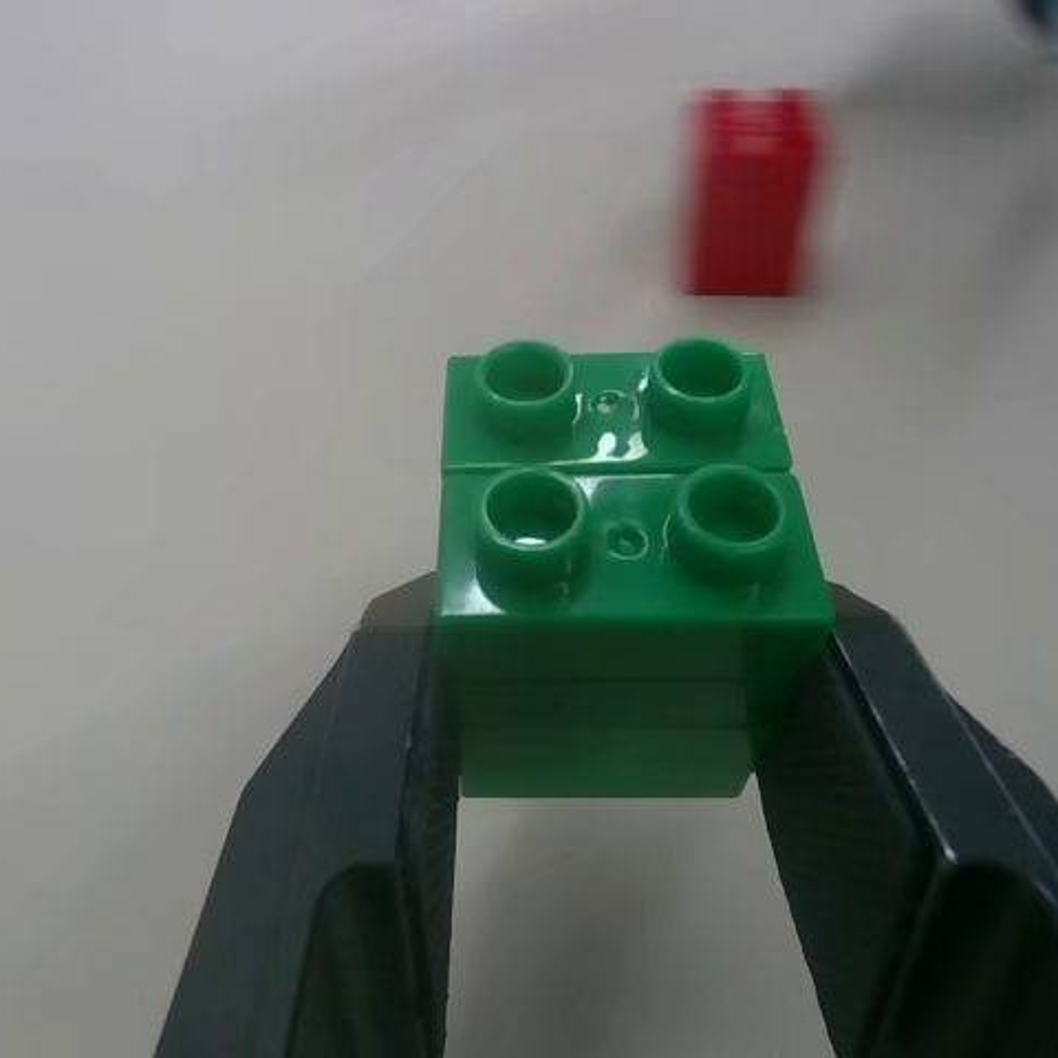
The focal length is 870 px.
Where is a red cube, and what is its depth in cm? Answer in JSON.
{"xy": [757, 137], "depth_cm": 20.8}
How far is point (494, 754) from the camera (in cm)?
9.1
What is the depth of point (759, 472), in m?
0.082
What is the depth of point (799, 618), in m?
0.073
